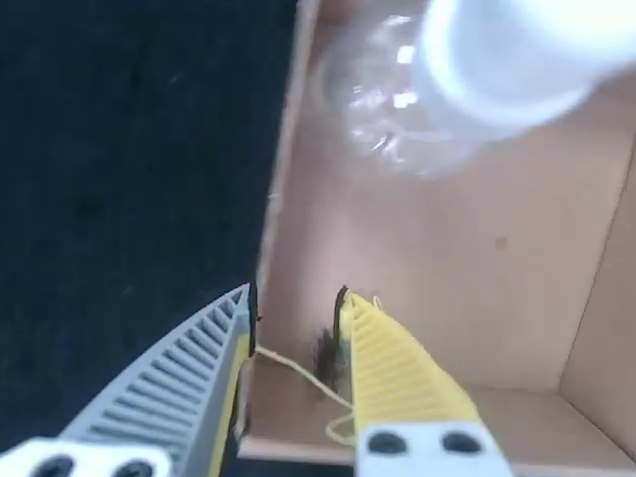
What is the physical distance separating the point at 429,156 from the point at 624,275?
0.316ft

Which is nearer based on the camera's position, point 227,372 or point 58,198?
point 227,372

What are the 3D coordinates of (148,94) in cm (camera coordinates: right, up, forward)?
(-6.1, 5.2, 16.6)

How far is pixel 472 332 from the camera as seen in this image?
0.673ft

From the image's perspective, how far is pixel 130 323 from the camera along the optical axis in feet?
0.595

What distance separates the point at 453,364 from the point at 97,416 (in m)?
0.161

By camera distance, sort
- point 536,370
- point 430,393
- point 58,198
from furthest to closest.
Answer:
point 536,370 > point 58,198 > point 430,393

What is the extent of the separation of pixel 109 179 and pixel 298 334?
0.096 m

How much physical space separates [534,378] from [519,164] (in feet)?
0.319

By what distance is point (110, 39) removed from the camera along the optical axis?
0.161 meters

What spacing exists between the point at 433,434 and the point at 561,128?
6.23 inches

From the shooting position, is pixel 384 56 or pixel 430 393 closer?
pixel 430 393

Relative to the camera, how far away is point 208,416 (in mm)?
89

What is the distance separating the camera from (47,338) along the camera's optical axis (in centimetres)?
17.8

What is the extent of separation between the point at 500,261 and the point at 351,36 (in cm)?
11.1

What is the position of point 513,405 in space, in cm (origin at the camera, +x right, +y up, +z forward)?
(8.4, -7.2, 20.4)

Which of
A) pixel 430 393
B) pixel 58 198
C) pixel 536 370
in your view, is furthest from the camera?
pixel 536 370

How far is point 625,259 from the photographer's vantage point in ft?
0.646

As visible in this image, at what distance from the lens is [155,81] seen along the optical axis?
6.51 inches

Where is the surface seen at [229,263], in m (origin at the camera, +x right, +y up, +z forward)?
(-0.035, -0.010, 0.182)

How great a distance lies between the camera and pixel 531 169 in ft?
0.636

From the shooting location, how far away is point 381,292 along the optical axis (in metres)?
0.195

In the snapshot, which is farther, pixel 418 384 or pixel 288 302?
pixel 288 302
